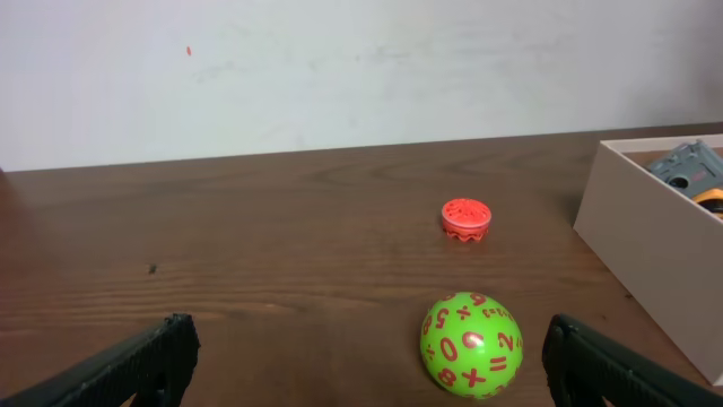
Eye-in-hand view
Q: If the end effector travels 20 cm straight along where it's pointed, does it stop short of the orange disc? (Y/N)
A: Y.
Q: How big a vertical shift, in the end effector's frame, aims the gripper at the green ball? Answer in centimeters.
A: down 9.5
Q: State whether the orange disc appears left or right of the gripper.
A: right
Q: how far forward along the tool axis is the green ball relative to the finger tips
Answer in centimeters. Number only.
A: 8.5
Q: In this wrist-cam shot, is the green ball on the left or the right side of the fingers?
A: right
